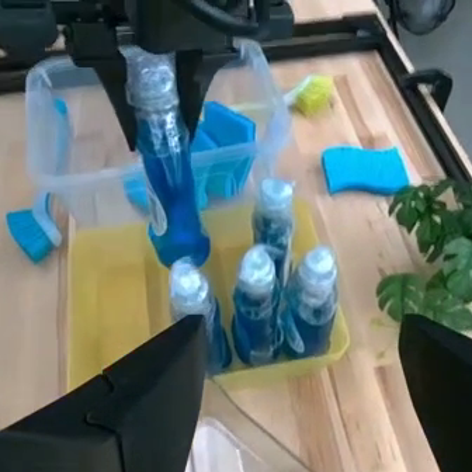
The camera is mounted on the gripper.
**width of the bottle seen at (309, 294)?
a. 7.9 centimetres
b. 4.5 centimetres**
b

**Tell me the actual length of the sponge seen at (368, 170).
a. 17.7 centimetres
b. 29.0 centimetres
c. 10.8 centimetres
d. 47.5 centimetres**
c

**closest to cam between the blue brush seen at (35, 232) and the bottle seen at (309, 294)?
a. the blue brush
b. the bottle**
b

